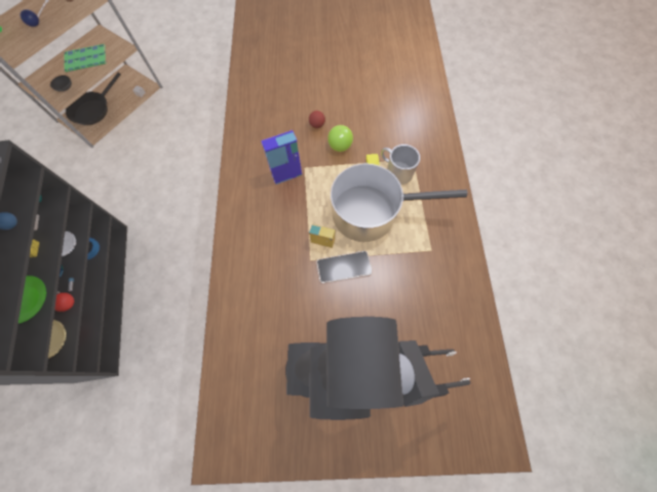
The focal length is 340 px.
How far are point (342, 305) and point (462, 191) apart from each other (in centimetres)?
44.8

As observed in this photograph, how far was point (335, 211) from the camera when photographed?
0.93m

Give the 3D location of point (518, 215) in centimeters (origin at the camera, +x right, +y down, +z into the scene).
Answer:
(97.9, -15.6, 174.9)

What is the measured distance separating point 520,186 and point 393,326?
170.4cm

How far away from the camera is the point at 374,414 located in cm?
84.6

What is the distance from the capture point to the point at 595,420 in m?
1.41

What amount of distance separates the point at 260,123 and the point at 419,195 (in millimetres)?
617

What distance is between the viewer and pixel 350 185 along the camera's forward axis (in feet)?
3.46

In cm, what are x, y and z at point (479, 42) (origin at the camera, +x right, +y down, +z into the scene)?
(97.8, -131.7, 219.8)

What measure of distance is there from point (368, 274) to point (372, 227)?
0.477 ft

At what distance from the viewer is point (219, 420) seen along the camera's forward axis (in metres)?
0.85

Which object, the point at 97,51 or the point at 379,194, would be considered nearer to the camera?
the point at 379,194

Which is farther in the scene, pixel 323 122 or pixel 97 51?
pixel 97 51

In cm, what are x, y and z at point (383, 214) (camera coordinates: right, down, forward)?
(16.7, -9.5, 103.7)

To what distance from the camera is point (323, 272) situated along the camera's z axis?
97.0 centimetres

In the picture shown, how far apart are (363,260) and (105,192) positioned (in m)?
1.60

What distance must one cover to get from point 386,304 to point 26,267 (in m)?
1.16

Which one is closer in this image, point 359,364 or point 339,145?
point 359,364

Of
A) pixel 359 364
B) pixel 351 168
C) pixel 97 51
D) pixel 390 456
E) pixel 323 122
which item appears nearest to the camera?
pixel 359 364

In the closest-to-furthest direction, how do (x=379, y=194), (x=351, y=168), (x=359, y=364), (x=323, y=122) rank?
(x=359, y=364) → (x=351, y=168) → (x=379, y=194) → (x=323, y=122)

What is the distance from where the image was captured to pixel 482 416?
840 millimetres

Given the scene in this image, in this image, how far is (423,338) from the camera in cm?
90.9

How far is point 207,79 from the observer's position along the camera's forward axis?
212.3cm
